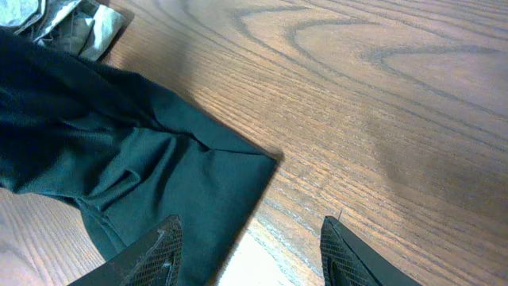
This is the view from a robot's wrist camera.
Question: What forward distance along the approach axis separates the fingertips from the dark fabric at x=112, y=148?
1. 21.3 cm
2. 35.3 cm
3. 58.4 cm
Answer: 1

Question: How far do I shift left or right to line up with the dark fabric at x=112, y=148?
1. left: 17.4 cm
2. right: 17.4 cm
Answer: 1

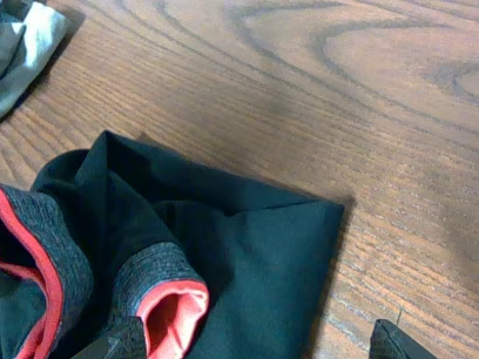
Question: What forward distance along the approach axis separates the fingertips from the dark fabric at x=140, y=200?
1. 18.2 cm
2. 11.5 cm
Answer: 1

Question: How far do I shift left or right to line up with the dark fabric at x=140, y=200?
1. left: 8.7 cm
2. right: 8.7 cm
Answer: 1

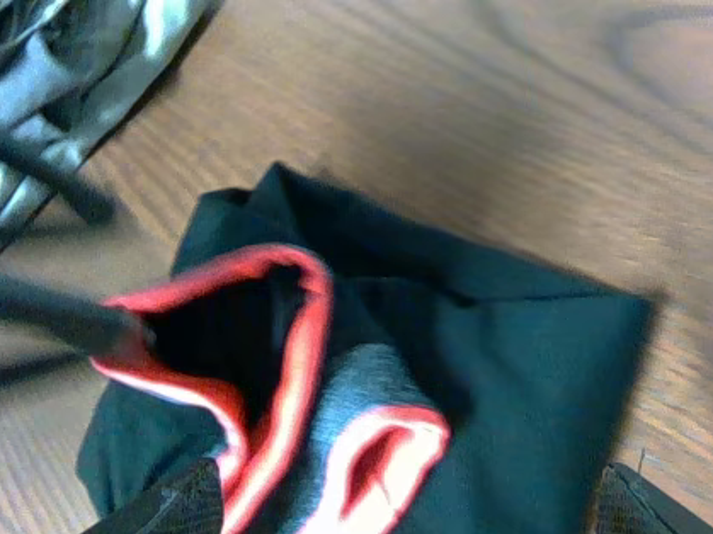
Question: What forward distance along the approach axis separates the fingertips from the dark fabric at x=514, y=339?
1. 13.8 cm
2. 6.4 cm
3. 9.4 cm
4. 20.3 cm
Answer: 1

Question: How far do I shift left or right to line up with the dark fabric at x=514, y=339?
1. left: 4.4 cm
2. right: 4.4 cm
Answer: 2

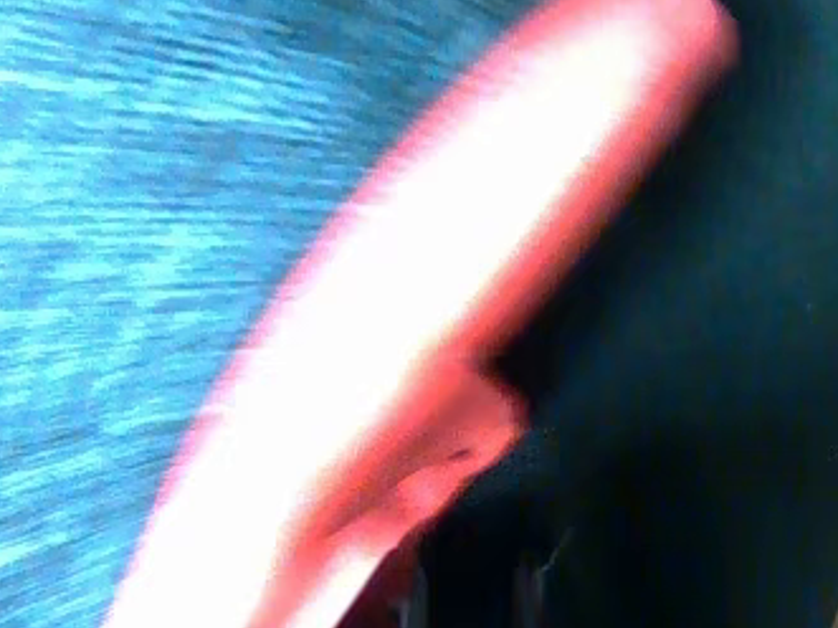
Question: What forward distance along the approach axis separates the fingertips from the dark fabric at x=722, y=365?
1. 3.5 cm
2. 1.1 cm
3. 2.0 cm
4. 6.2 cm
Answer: 1

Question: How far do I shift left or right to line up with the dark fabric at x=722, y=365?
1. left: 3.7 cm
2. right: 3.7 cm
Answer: 2

